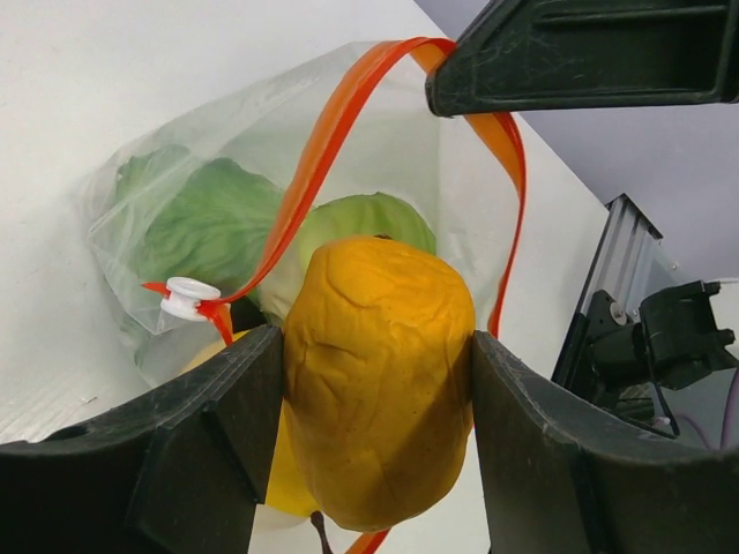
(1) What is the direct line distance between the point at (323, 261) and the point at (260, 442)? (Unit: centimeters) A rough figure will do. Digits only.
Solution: 5
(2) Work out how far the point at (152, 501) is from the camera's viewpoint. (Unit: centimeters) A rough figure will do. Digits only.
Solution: 7
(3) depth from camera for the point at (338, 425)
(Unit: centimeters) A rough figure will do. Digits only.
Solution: 14
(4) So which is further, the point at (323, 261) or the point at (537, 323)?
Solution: point at (537, 323)
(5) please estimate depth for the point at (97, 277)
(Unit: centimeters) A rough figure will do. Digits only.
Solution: 33
